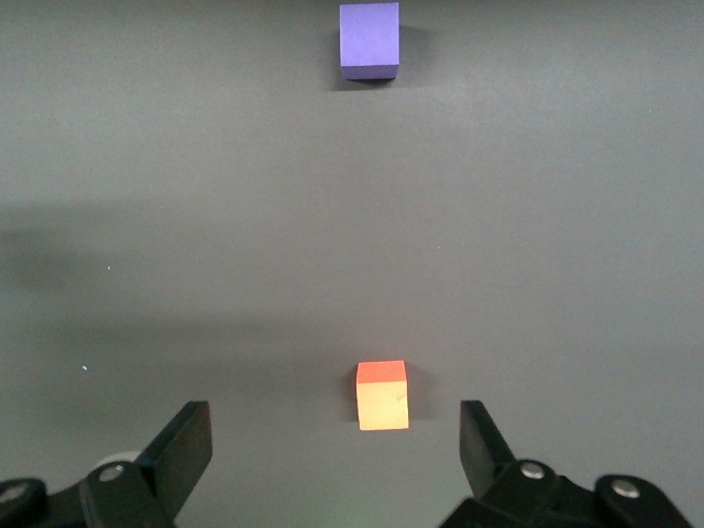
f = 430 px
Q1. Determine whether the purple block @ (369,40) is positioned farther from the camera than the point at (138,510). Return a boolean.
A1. true

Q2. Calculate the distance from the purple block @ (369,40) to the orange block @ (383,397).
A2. It comes to 402 millimetres.

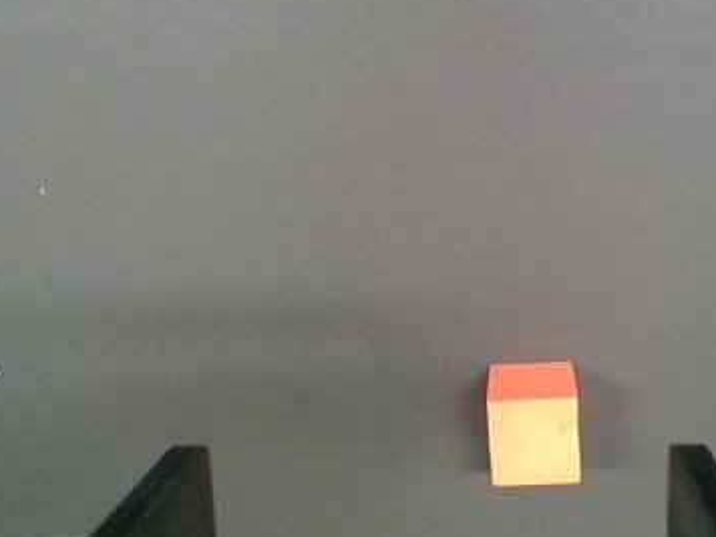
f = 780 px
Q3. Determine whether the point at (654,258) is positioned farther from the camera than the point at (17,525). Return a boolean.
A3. false

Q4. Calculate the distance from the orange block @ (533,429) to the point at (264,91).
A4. It comes to 297 millimetres.

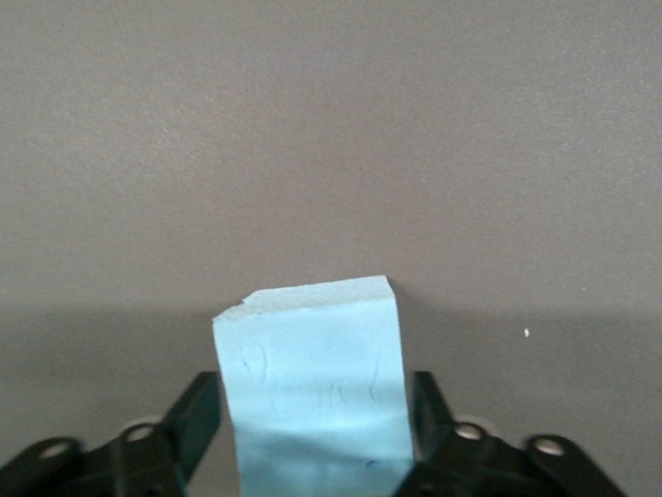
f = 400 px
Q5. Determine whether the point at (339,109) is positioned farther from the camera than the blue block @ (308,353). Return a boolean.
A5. true

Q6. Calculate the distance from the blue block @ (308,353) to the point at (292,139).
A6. It comes to 93 millimetres.

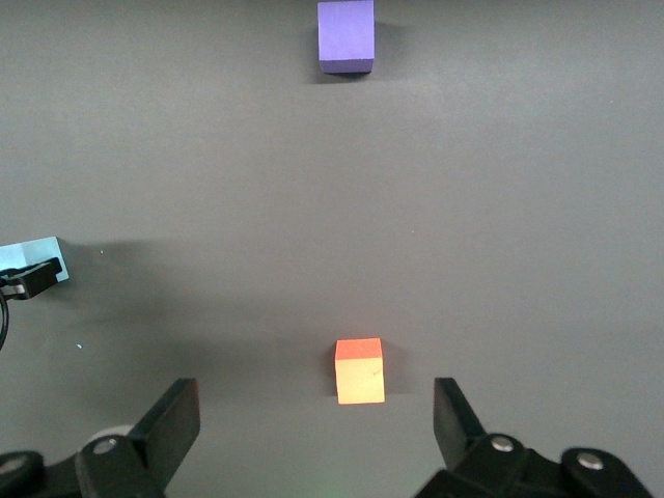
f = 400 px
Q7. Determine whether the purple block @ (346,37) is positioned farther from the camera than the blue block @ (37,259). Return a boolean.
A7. false

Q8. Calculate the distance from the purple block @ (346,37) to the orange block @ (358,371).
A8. It comes to 398 millimetres.

